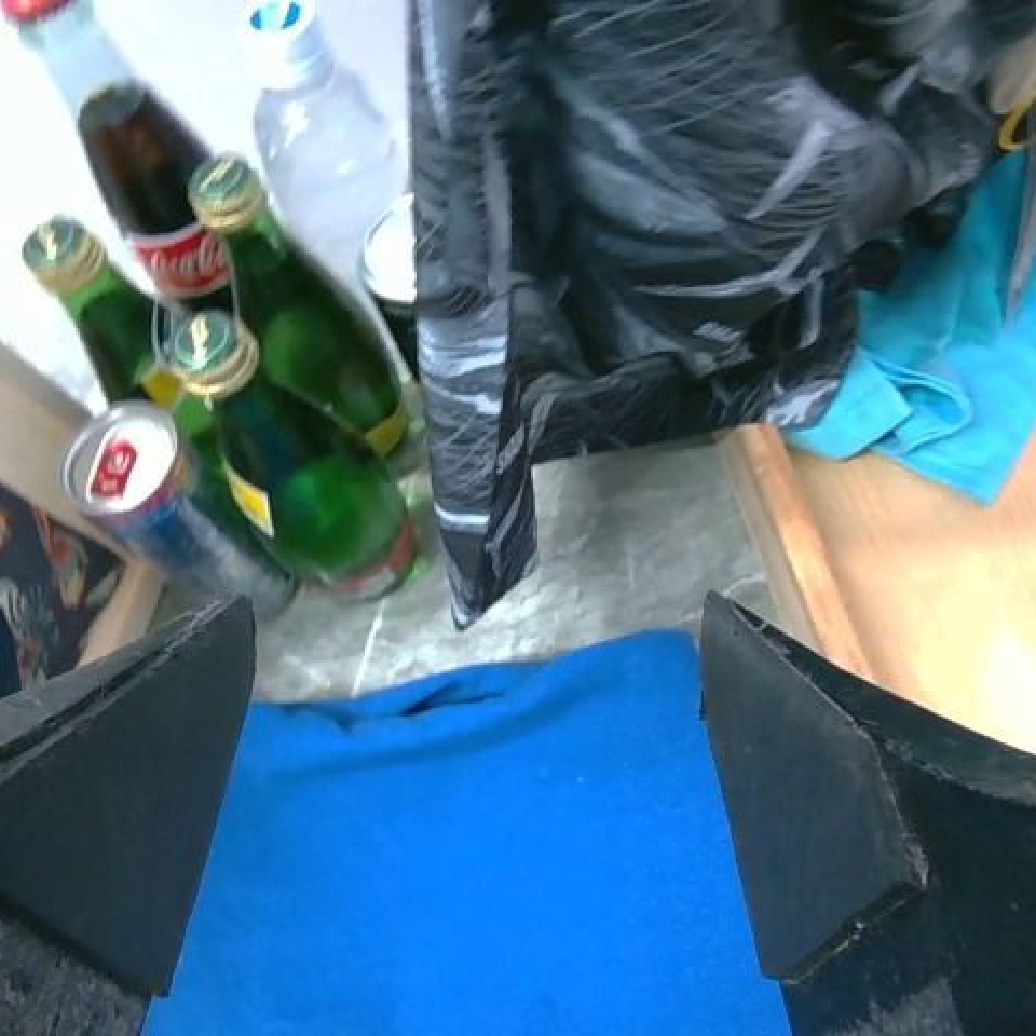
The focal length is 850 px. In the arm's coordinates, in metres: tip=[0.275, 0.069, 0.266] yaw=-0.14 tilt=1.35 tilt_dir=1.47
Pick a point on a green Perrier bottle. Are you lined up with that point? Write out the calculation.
Green Perrier bottle: pixel (324, 506)
Going straight down, the gripper lands at: (585, 805)
Gap right in the image ≈ -0.101 m
Gap up in the image ≈ 0.114 m
Image right, in the arm's axes = (cos(yaw), sin(yaw)) = (cos(-0.14), sin(-0.14)) = (0.990, -0.140)
Image up, in the arm's axes = (-sin(yaw), cos(yaw)) = (0.140, 0.990)
Move = gap right × image right + gap up × image up = -0.101 × (0.990, -0.140) + 0.114 × (0.140, 0.990) = (-0.084, 0.127) m
Target = tip + move = (0.275, 0.069) + (-0.084, 0.127) = (0.191, 0.196) m
Distance to move = √((-0.084)² + 0.127²) = 0.152 m
Lined up (within 0.02 m)? 0.152 ≥ 0.02, so no
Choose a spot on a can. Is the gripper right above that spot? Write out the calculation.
Can: pixel (137, 480)
Going straight down, the gripper lands at: (585, 805)
Gap right in the image ≈ -0.164 m
Gap up in the image ≈ 0.111 m
Image right, in the arm's axes = (cos(yaw), sin(yaw)) = (cos(-0.14), sin(-0.14)) = (0.990, -0.140)
Image up, in the arm's axes = (-sin(yaw), cos(yaw)) = (0.140, 0.990)
Move = gap right × image right + gap up × image up = -0.164 × (0.990, -0.140) + 0.111 × (0.140, 0.990) = (-0.147, 0.133) m
Target = tip + move = (0.275, 0.069) + (-0.147, 0.133) = (0.128, 0.202) m
Distance to move = √((-0.147)² + 0.133²) = 0.198 m
Lined up (within 0.02 m)? 0.198 ≥ 0.02, so no
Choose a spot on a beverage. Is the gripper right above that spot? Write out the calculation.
Beverage: pixel (119, 322)
Going straight down, the gripper lands at: (585, 805)
Gap right in the image ≈ -0.178 m
Gap up in the image ≈ 0.179 m
Image right, in the arm's axes = (cos(yaw), sin(yaw)) = (cos(-0.14), sin(-0.14)) = (0.990, -0.140)
Image up, in the arm's axes = (-sin(yaw), cos(yaw)) = (0.140, 0.990)
Move = gap right × image right + gap up × image up = -0.178 × (0.990, -0.140) + 0.179 × (0.140, 0.990) = (-0.151, 0.202) m
Target = tip + move = (0.275, 0.069) + (-0.151, 0.202) = (0.124, 0.271) m
Distance to move = √((-0.151)² + 0.202²) = 0.252 m
Lined up (within 0.02 m)? 0.252 ≥ 0.02, so no
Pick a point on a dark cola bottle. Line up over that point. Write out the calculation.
Dark cola bottle: pixel (143, 150)
Going straight down, the gripper lands at: (585, 805)
Gap right in the image ≈ -0.162 m
Gap up in the image ≈ 0.242 m
Image right, in the arm's axes = (cos(yaw), sin(yaw)) = (cos(-0.14), sin(-0.14)) = (0.990, -0.140)
Image up, in the arm's axes = (-sin(yaw), cos(yaw)) = (0.140, 0.990)
Move = gap right × image right + gap up × image up = -0.162 × (0.990, -0.140) + 0.242 × (0.140, 0.990) = (-0.127, 0.262) m
Target = tip + move = (0.275, 0.069) + (-0.127, 0.262) = (0.148, 0.331) m
Distance to move = √((-0.127)² + 0.262²) = 0.291 m
Lined up already (within 0.02 m)? 0.291 ≥ 0.02, so no
